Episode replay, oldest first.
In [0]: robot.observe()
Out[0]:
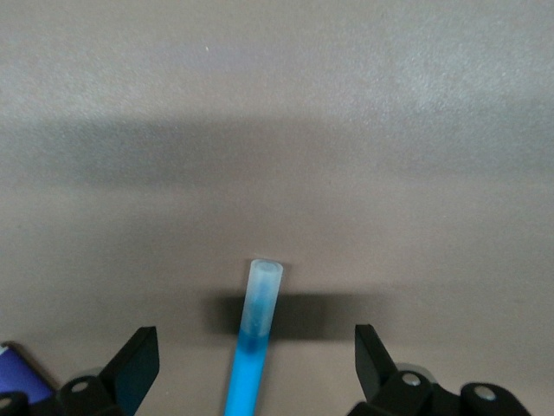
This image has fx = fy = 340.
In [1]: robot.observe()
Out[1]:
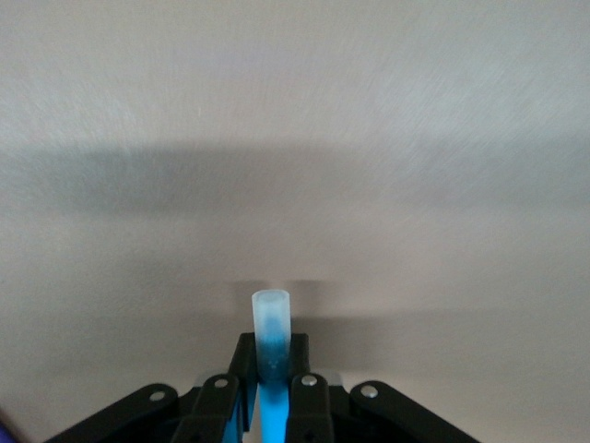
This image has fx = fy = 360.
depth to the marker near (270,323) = 13.4 cm
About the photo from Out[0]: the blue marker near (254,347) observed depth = 15.8 cm
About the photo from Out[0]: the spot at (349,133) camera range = 14.1 cm
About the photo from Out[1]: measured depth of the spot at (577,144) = 14.8 cm
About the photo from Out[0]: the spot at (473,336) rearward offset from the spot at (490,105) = 2.8 cm
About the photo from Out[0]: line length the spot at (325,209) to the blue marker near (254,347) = 7.4 cm
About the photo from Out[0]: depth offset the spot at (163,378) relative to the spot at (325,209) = 2.9 cm
